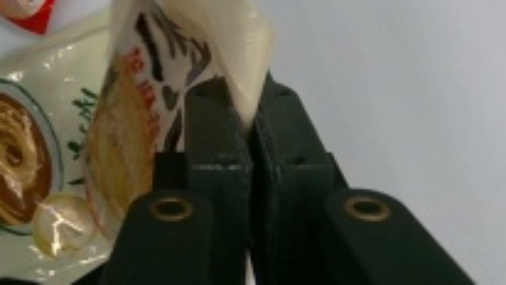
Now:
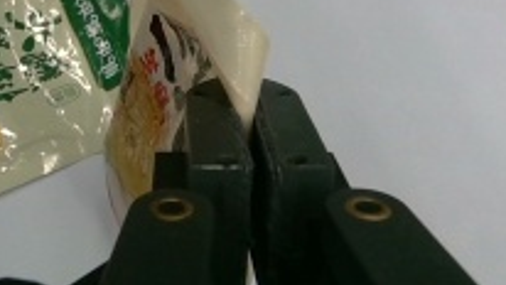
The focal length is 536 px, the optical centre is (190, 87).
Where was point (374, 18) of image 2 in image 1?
[486, 114]
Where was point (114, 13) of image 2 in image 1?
hidden
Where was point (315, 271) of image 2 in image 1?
on the gripper
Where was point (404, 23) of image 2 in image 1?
out of view
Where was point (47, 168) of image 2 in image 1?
hidden
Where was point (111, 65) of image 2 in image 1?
hidden
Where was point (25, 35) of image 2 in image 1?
hidden
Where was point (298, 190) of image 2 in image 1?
on the gripper
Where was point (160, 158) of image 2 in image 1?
on the gripper
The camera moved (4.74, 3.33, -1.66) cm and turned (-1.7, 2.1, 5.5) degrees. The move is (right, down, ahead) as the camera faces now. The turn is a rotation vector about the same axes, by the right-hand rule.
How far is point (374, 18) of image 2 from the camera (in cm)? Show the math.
Same point in image 1: (486, 114)
Lens distortion: small
With the camera's turn undone = (486, 114) rotated by (1.7, -2.1, -5.5) degrees = (461, 71)
Disparity in x = 461 - 374 = 87 px
Pixels from centre = 461 - 190 = 271 px
Depth = (focal length · move right - pixels from centre · move ahead) / disparity = (536 · 4.74 - 271 · (-1.66)) / 87 = (2540.64 - (-449.86)) / 87 = 2990.5 / 87 = 34.4 cm
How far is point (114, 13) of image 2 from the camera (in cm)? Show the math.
Same point in image 1: hidden, so can't triangulate
Estimated depth ≈ 28.3 cm
